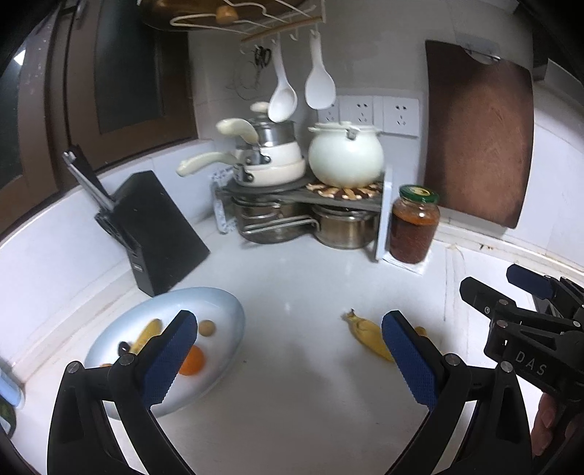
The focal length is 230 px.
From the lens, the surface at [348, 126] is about 34.8 cm away.
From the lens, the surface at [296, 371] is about 25.9 cm away.
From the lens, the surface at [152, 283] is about 36.3 cm away.
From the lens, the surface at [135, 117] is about 37.6 cm away.
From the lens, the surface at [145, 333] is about 27.9 cm away.
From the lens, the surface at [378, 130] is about 38.4 cm away.
